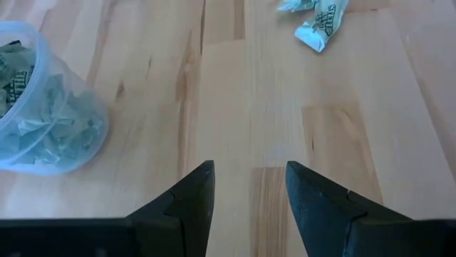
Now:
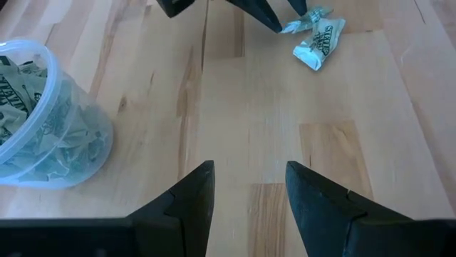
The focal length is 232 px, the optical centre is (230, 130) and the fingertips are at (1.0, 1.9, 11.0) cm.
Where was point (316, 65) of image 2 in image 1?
[320, 46]
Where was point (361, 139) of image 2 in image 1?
[365, 121]
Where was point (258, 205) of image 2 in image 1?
[260, 189]
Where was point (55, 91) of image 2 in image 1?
[44, 76]
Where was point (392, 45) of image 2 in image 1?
[398, 24]
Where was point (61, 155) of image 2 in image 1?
[50, 144]
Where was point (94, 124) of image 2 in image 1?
[88, 111]
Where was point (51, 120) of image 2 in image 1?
[40, 106]
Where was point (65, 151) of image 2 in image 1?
[55, 139]
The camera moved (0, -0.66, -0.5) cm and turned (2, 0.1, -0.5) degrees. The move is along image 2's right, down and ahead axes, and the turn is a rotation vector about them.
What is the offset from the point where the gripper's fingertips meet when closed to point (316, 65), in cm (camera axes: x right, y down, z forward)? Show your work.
Match in image 1: (320, 46)
Lens distortion: small
With the camera's turn undone = (320, 46) rotated by (-2, -0.1, 0.5) degrees = (319, 56)
Shift in y = 56 − 65 = -9 px, too small to triangulate
Estimated depth ≈ 20.5 cm
Right of the camera = (x − centre x) × depth ÷ focal length = (316 − 230) × 20.5 ÷ 232 = 7.6 cm
Down from the camera = (y − centre y) × depth ÷ focal length = (65 − 130) × 20.5 ÷ 232 = -5.7 cm
From the fingertips = (right, down, depth) − fingertips = (7.6, -5.7, 20.5) − (1.0, 1.9, 11.0) = (6.6, -7.6, 9.5) cm
Would the fingertips close on that exact spot? no
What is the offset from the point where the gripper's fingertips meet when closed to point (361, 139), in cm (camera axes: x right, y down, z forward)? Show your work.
Match in image 1: (365, 121)
Lens distortion: small
With the camera's turn undone = (365, 121) rotated by (-2, -0.1, 0.5) degrees = (364, 130)
Shift in y = 130 − 139 = -9 px, too small to triangulate
Estimated depth ≈ 17.5 cm
Right of the camera = (x − centre x) × depth ÷ focal length = (361 − 230) × 17.5 ÷ 232 = 9.9 cm
Down from the camera = (y − centre y) × depth ÷ focal length = (139 − 130) × 17.5 ÷ 232 = 0.7 cm
From the fingertips = (right, down, depth) − fingertips = (9.9, 0.7, 17.5) − (1.0, 1.9, 11.0) = (8.9, -1.2, 6.5) cm
Would the fingertips close on that exact spot? no
